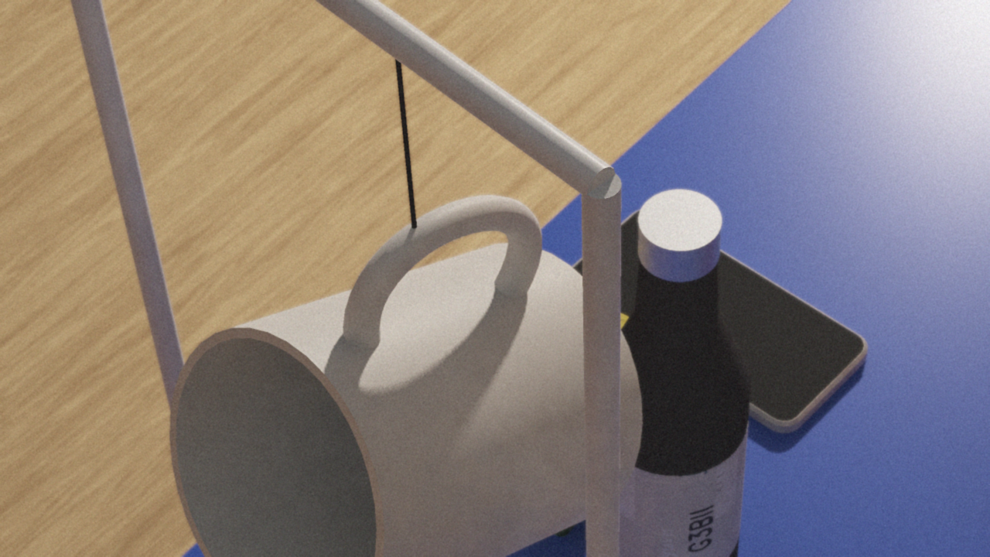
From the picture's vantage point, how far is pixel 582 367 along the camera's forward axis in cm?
63.7

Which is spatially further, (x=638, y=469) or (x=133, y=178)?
(x=638, y=469)

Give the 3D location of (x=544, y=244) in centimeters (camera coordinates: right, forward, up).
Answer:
(2.5, 111.3, 1.7)

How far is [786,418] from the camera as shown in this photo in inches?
40.39

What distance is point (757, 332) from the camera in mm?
1060

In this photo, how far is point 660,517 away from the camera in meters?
0.899

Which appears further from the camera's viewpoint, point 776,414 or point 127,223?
point 776,414

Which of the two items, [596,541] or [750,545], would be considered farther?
[750,545]

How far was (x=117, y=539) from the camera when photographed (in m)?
2.064

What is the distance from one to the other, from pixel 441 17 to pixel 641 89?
252 millimetres

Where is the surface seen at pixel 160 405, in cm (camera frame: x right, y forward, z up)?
(-32.4, 216.5, -12.3)

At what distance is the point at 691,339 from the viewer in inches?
32.91

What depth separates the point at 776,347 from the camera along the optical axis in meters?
1.053

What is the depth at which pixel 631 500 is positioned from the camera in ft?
2.946

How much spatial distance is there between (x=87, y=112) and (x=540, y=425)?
1882 mm

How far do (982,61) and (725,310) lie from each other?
0.753 ft

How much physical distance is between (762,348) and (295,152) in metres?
1.383

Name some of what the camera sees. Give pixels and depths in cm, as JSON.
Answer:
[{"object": "bottle", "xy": [684, 390], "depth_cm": 84.8}]
